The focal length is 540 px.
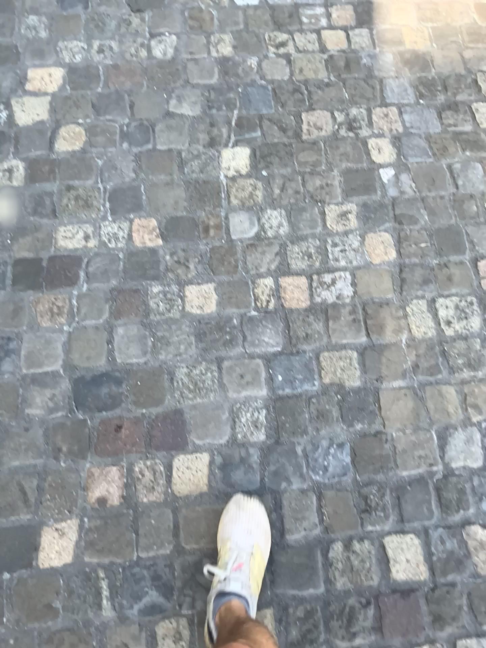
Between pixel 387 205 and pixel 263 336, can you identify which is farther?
pixel 387 205

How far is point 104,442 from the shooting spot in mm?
1210

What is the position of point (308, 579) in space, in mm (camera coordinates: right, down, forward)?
(136, 541, 1132)

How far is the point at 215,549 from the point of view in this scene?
114 cm

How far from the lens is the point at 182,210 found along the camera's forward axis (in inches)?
56.6

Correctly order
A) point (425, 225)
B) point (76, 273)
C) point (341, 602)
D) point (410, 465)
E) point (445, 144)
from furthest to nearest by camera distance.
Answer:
point (445, 144) > point (425, 225) > point (76, 273) > point (410, 465) > point (341, 602)

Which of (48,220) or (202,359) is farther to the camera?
(48,220)

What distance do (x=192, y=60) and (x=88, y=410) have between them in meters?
1.07

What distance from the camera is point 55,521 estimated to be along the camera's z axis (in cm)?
114

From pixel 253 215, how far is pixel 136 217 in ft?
1.01

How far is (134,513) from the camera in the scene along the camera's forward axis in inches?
45.6

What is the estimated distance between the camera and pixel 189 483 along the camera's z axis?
1.19 metres

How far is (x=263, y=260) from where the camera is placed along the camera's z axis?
4.59 ft

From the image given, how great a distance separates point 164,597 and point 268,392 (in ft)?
1.59

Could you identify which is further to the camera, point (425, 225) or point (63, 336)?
point (425, 225)

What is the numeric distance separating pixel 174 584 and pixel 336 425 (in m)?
0.49

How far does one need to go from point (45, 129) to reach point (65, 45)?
304 millimetres

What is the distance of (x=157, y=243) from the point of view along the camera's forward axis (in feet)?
4.58

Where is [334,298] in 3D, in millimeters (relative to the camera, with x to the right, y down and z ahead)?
(229, -61, 1370)

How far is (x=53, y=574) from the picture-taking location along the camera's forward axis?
1.11m

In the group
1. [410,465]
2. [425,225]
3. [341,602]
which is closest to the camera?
[341,602]

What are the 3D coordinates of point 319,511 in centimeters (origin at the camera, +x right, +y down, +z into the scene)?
(16, 41, 118)

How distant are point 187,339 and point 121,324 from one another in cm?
17
